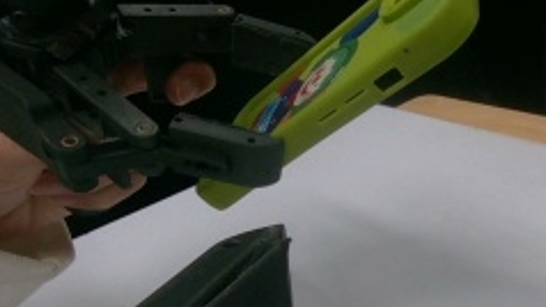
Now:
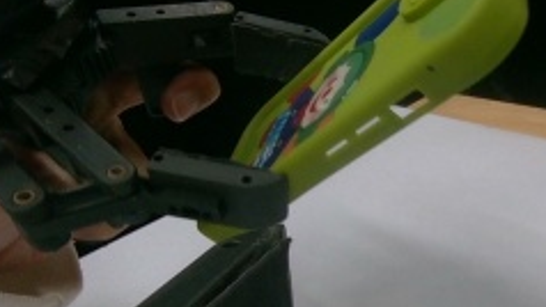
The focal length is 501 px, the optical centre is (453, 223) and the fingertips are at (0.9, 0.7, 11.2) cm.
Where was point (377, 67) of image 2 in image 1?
[360, 57]
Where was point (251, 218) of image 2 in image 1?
[252, 175]
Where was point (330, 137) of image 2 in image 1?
[321, 108]
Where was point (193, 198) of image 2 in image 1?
[206, 154]
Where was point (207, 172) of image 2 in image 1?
[218, 133]
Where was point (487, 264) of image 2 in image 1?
[473, 254]
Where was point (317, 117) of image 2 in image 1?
[309, 97]
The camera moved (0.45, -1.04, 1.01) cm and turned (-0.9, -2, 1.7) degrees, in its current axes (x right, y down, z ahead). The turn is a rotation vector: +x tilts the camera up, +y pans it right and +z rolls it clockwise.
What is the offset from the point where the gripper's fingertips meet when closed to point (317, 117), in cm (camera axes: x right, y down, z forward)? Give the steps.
Same point in image 1: (309, 97)
Lens distortion: small
Corrected for the turn = (309, 97) rotated by (0.9, 2, -1.7) degrees = (323, 94)
Parallax in y = 94 - 117 = -23 px
Pixels from centre = 94 - 223 = -129 px
Depth = (focal length * move down - pixels from centre * move ahead) / parallax = (501 * (-1.04) - (-129) * 1.01) / (-23) = (-521.04 - (-130.29)) / (-23) = -390.75 / (-23) = 17.0 cm
Right of the camera = (x - centre x) * depth / focal length = (317 - 453) * 17.0 / 501 = -4.6 cm
Down from the camera = (y - centre y) * depth / focal length = (117 - 223) * 17.0 / 501 = -3.6 cm
From the fingertips = (right, down, depth) - fingertips = (-4.6, -3.6, 17.0) - (0.9, 0.7, 11.2) = (-5.5, -4.3, 5.8) cm
Between the fingers? no
